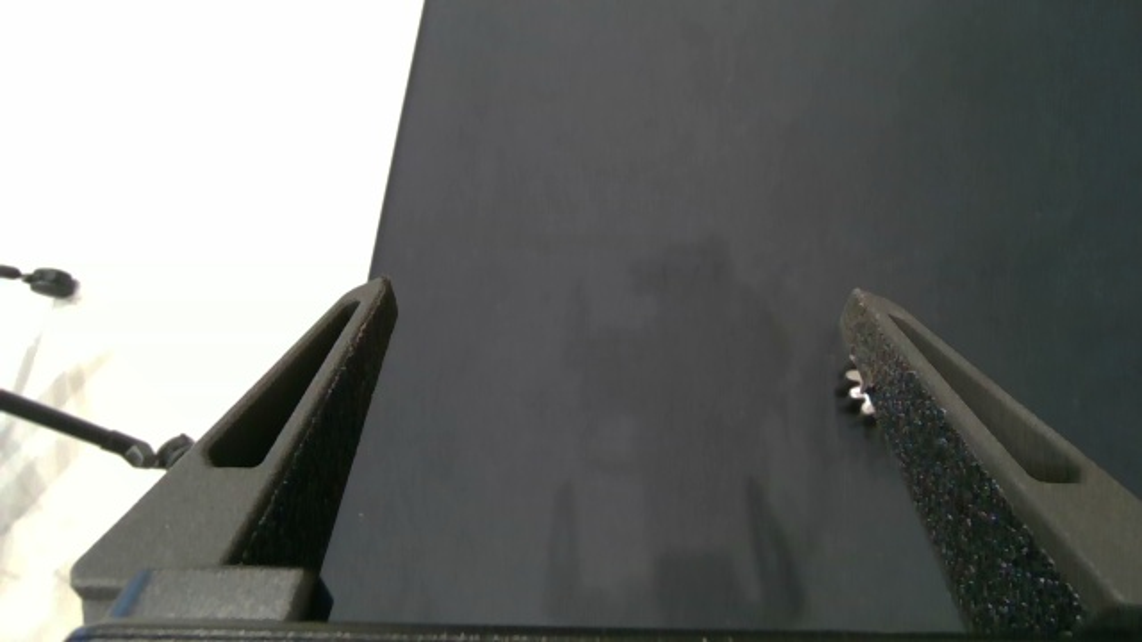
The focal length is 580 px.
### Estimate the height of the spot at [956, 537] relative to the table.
0.243 metres.

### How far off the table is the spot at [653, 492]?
0.000 metres.

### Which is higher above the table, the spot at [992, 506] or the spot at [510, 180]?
The spot at [992, 506].

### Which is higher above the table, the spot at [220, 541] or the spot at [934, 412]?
The spot at [220, 541].

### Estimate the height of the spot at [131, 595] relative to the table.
0.289 metres.

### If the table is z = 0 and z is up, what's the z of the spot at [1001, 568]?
0.252 metres.

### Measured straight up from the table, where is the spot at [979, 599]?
0.245 metres.

